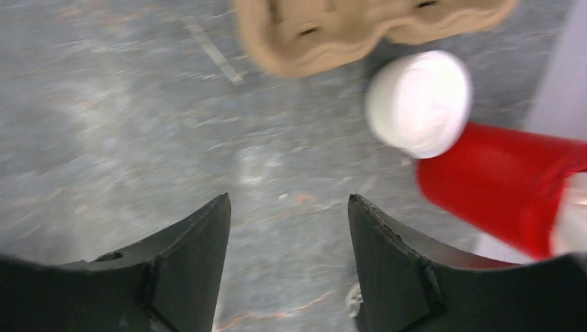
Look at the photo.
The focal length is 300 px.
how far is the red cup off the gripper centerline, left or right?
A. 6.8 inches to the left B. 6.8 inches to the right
B
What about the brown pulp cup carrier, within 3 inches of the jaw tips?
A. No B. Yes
A
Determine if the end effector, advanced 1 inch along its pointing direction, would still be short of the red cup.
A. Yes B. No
A
